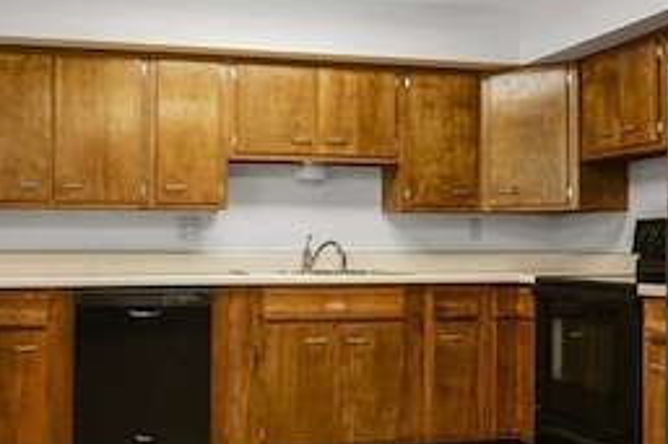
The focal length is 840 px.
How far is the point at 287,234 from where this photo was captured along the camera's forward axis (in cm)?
495

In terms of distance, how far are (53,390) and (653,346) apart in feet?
8.86

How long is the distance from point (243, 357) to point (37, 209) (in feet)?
4.37

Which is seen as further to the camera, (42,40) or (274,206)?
(274,206)

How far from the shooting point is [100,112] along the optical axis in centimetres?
435

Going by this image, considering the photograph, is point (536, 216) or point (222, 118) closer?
point (222, 118)

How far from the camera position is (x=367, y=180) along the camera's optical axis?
5103 millimetres

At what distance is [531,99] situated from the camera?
4944 millimetres

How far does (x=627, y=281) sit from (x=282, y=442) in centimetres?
184

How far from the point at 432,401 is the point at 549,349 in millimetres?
663

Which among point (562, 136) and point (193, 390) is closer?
point (193, 390)

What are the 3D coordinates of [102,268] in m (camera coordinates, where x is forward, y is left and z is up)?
(4.59, 1.28, -0.26)

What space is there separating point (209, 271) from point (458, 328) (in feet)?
4.68

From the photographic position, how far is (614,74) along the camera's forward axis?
453cm

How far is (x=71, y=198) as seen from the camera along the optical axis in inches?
169

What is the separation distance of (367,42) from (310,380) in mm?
1842

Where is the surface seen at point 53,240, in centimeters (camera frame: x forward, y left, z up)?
(458, 155, -10)

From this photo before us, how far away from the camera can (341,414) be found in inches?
171

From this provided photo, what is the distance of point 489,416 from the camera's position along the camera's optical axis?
15.0ft

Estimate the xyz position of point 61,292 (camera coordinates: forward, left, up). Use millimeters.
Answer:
(3956, 1306, -336)

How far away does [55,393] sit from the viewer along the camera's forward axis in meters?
3.94
